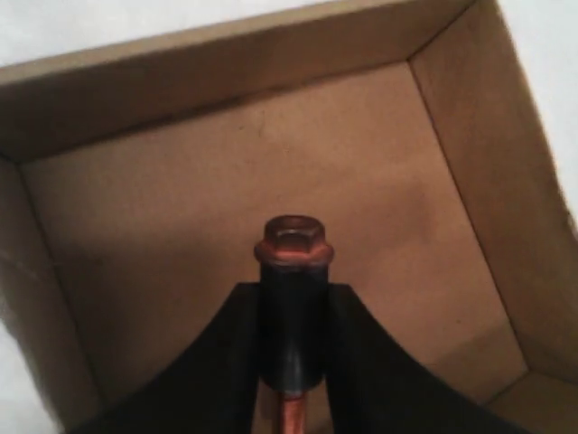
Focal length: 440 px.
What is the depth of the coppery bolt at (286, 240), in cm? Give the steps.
Physical size ~ 1.6 cm
Opposite edges: (261, 240), (325, 240)
Size in pixels = 325 - 261 = 64 px
Depth = focal length * physical size / size in pixels = 440 * 1.6 / 64 = 11.0 cm
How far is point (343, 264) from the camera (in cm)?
16.4
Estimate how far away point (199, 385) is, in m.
0.071
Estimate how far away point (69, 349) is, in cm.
12.4
